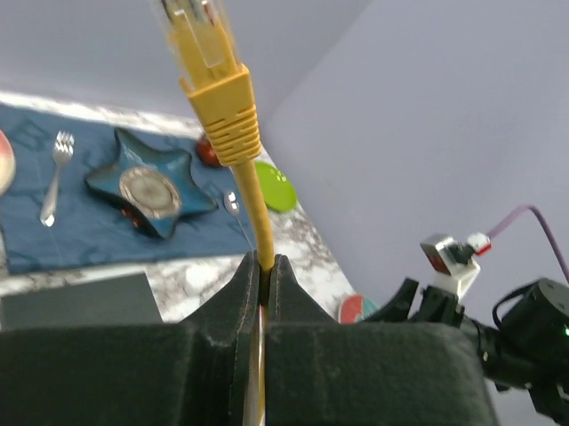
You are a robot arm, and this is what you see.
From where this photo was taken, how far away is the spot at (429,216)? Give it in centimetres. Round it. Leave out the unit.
76
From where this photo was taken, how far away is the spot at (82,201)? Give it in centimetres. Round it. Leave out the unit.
50
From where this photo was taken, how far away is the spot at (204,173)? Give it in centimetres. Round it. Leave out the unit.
71
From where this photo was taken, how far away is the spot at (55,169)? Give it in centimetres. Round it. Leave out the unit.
50
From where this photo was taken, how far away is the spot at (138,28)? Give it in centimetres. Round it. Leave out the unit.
56
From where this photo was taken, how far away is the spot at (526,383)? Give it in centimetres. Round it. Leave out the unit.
36
